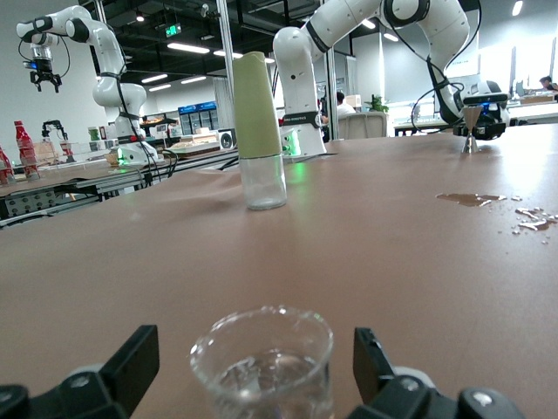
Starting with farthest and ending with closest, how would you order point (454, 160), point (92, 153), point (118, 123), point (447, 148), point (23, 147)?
1. point (92, 153)
2. point (118, 123)
3. point (23, 147)
4. point (447, 148)
5. point (454, 160)

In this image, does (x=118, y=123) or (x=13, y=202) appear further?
(x=118, y=123)

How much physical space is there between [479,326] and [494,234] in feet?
0.56

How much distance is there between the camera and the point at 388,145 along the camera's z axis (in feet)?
4.10

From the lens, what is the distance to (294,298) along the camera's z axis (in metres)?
0.26

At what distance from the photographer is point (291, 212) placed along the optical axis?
503mm

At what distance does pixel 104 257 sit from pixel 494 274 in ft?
1.32

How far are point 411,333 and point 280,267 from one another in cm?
14.1

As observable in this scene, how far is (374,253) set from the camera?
1.080ft

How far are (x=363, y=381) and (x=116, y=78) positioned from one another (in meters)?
1.75

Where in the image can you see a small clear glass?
(262, 363)

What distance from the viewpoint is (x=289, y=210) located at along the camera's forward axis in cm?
51.5

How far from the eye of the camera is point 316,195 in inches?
23.13

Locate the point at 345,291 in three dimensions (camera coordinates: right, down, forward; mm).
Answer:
(50, 63, 264)

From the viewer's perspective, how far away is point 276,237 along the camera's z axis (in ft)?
1.32

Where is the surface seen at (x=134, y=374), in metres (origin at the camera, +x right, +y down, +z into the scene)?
(-0.054, 0.060, 0.124)

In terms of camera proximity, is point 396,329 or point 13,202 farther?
point 13,202

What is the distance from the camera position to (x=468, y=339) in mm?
195
